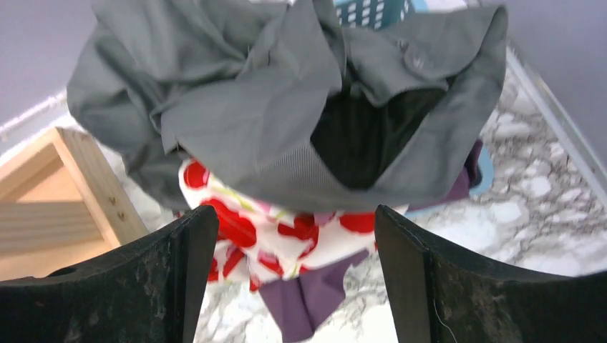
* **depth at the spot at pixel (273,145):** 6.6 inches.
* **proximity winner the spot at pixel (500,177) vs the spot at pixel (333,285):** The spot at pixel (333,285).
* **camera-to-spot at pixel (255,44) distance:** 10.2 inches.
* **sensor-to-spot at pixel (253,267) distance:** 9.6 inches.
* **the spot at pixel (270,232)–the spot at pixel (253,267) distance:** 1.3 inches.
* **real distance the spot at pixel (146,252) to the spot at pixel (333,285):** 7.6 inches.
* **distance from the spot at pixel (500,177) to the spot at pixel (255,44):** 11.5 inches.
